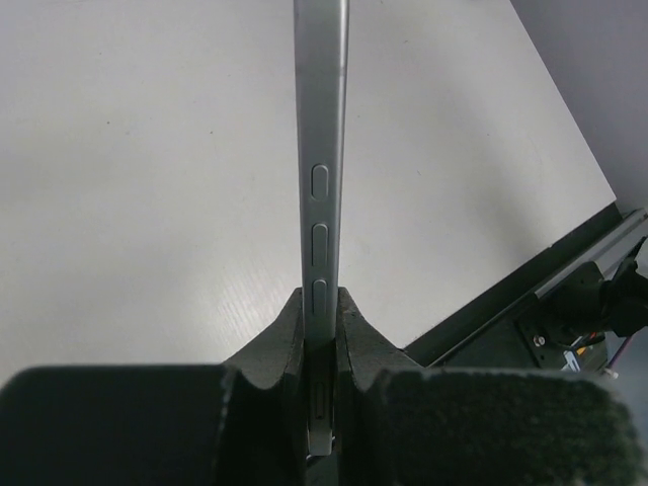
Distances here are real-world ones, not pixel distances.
The distance separating the spot at pixel (361,230) and the spot at pixel (325,153) is roughly 14.1 inches.
The camera is separated from the spot at pixel (559,103) by 25.8 inches.
The z-distance from the camera to the spot at pixel (467,467) is 1.2 inches.
